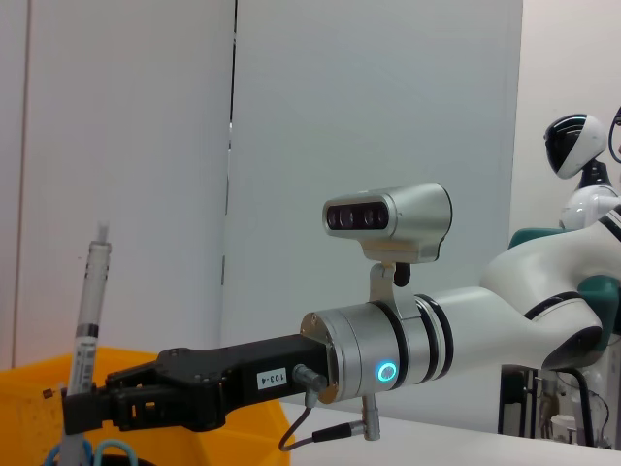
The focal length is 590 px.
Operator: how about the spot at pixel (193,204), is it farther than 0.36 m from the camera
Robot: yes
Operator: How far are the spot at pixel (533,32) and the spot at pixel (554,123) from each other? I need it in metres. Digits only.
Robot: 0.799
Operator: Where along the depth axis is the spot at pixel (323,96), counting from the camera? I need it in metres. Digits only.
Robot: 0.830
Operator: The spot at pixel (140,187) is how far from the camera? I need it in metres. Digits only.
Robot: 0.652
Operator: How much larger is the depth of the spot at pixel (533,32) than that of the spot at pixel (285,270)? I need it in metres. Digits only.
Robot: 1.757
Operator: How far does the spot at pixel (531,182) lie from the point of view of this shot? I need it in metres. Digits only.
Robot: 2.619
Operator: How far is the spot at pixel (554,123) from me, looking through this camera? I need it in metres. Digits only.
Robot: 2.014
